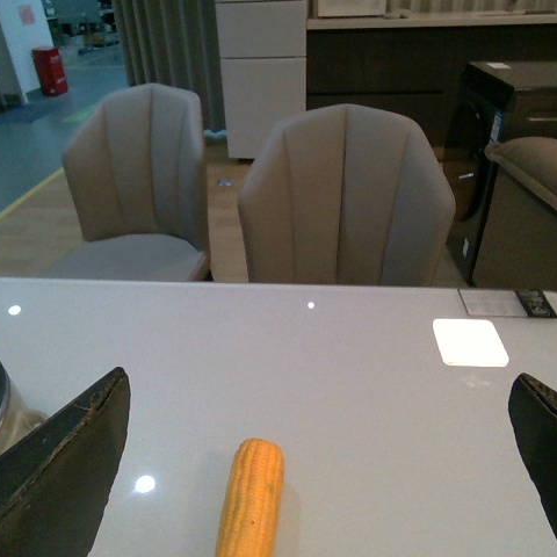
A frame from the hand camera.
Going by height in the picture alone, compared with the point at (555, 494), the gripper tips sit higher.
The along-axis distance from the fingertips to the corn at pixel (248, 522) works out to 152 mm.
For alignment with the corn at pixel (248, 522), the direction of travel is left.
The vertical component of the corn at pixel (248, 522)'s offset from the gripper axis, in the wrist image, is 289 mm down.
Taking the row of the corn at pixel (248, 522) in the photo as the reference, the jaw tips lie above it.
